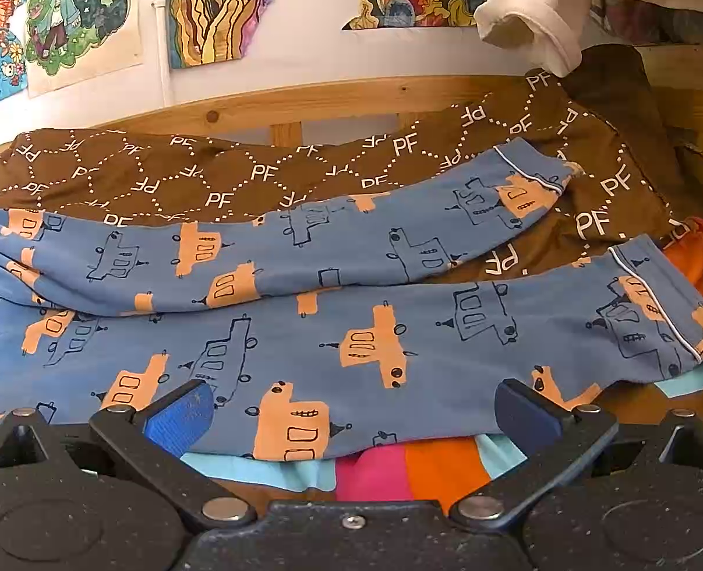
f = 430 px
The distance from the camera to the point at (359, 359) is 27.3 cm.
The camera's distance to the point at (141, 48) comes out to 59.5 cm.
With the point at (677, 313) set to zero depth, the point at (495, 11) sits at 13.1 cm.
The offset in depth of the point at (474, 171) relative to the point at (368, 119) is -17.3 cm.
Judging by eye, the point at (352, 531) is 5.2 cm from the camera.
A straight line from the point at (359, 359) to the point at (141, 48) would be 65.7 cm long.
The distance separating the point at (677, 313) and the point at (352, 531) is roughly 26.5 cm.
